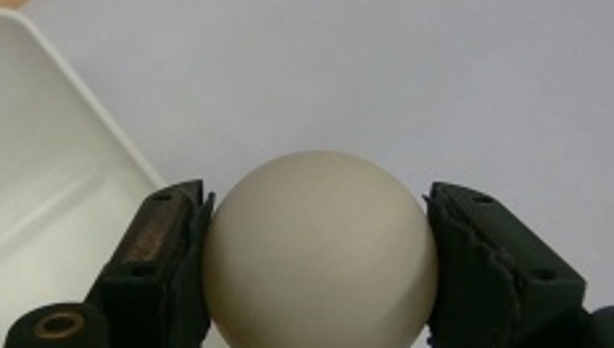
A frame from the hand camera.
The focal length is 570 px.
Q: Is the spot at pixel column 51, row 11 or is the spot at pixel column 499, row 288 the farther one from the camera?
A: the spot at pixel column 51, row 11
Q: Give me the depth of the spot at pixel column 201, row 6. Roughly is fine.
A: 33 cm
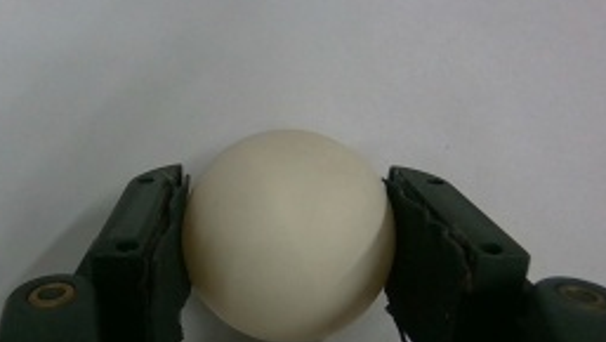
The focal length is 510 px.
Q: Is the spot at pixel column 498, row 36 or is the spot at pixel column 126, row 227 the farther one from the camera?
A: the spot at pixel column 498, row 36
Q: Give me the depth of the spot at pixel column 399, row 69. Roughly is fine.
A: 14 cm
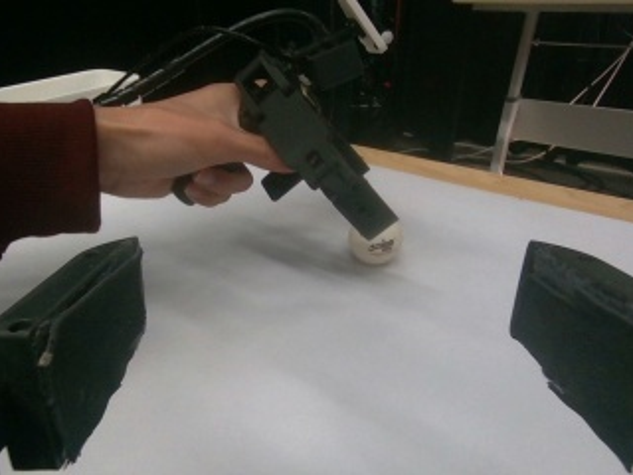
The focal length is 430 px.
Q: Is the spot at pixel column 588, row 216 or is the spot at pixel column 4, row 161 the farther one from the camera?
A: the spot at pixel column 588, row 216
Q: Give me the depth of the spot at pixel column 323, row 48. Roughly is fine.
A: 25 cm
